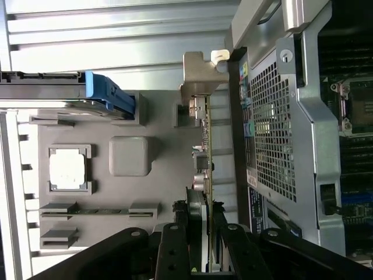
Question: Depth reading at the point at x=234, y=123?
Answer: Roughly 29.1cm.

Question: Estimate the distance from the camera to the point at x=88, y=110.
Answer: Roughly 17.0cm.

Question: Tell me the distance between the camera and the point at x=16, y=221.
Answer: Roughly 30.7cm.

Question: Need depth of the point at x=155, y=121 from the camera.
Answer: Roughly 30.1cm.

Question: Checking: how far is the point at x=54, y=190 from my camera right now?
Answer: Roughly 28.9cm.

